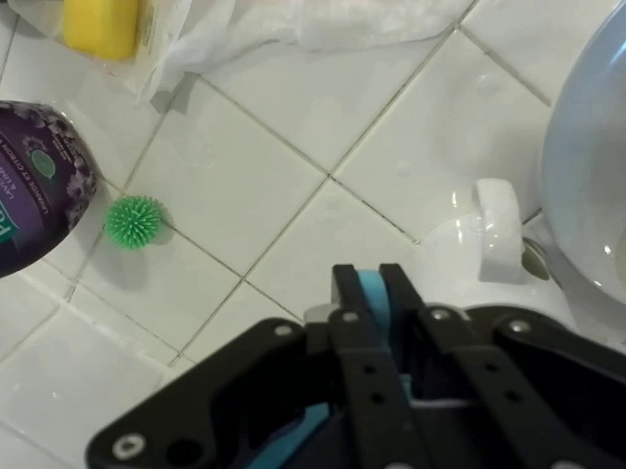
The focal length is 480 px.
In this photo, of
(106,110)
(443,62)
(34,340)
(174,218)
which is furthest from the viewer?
(34,340)

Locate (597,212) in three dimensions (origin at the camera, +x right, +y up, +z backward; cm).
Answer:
(15.9, 1.2, -27.9)

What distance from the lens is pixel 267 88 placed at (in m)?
0.296

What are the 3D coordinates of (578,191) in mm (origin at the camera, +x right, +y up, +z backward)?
(145, 23, -272)

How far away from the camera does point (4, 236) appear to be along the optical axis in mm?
267

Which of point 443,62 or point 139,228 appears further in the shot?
point 139,228

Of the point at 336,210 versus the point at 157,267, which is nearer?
the point at 336,210

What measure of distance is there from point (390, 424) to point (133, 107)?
298 millimetres

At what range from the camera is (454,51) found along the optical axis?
10.51 inches

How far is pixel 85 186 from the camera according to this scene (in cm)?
33.4

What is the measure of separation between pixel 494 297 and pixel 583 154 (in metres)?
0.102

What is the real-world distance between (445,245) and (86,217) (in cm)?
27.3

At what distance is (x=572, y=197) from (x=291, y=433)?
0.223 meters

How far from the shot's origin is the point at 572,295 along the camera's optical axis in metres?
0.321

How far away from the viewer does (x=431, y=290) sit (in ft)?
0.845

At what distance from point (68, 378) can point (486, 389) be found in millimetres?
379

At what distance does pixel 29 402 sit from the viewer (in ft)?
1.143

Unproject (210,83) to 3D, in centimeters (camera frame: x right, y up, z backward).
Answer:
(-6.5, 9.6, -30.1)

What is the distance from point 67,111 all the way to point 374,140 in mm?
216

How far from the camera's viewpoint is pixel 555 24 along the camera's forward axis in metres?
0.253

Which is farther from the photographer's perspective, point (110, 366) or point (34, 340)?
point (110, 366)

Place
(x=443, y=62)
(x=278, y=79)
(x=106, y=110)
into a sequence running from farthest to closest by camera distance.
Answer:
(x=106, y=110) → (x=278, y=79) → (x=443, y=62)

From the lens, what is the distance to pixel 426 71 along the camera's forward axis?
27.5 cm
